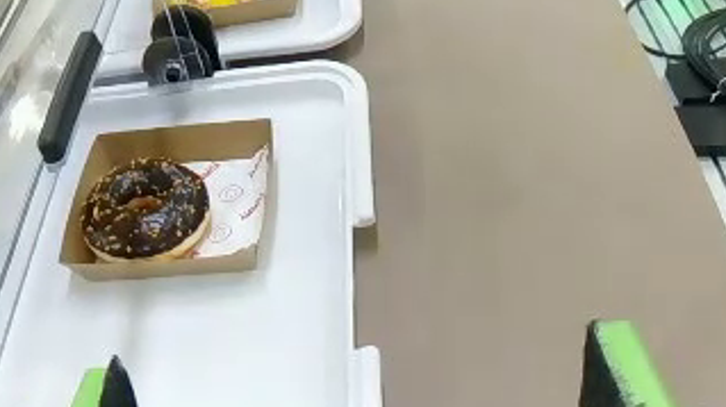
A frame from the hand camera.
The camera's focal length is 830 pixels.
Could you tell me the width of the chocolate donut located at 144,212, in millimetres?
92 mm

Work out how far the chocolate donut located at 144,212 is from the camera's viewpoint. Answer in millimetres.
569 mm

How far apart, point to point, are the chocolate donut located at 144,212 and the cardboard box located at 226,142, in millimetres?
93 mm

